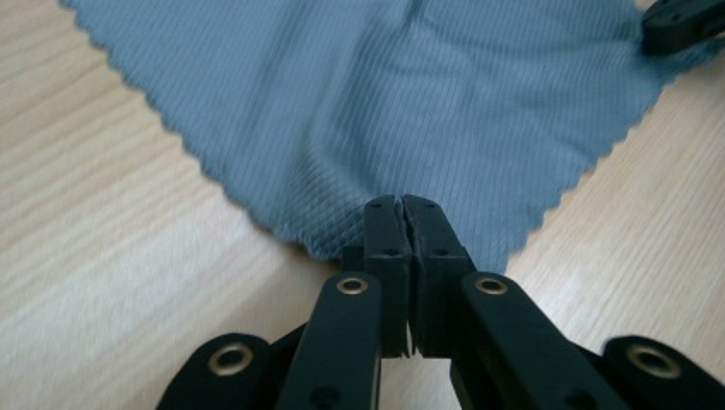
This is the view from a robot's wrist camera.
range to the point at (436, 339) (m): 0.08
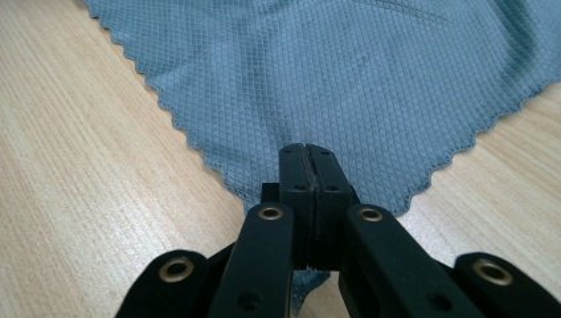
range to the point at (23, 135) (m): 0.13
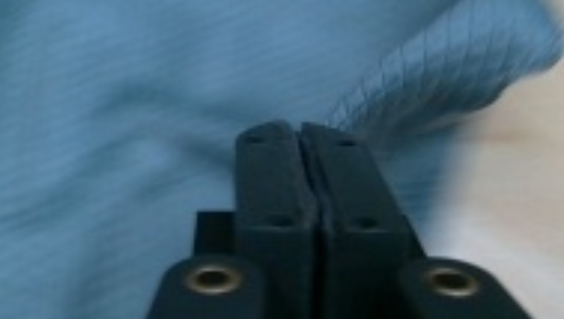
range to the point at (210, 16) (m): 0.15
